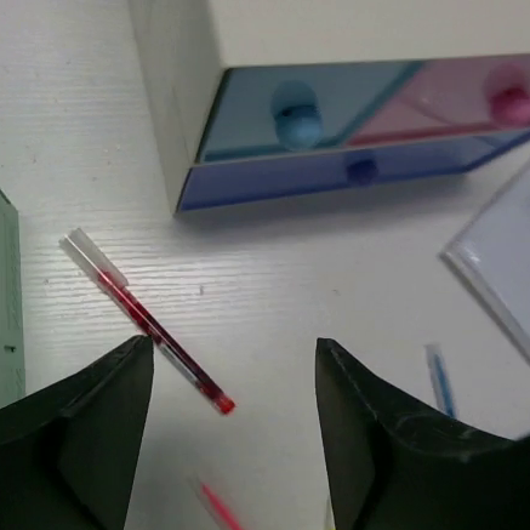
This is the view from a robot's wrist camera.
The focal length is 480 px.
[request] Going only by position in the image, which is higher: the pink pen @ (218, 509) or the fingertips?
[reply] the fingertips
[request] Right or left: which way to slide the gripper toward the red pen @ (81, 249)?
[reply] left
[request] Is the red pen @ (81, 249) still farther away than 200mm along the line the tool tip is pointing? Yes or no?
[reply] no
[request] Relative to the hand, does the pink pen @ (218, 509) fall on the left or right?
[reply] left
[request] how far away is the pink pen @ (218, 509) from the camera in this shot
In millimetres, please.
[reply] 277mm
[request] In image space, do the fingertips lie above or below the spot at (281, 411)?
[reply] above
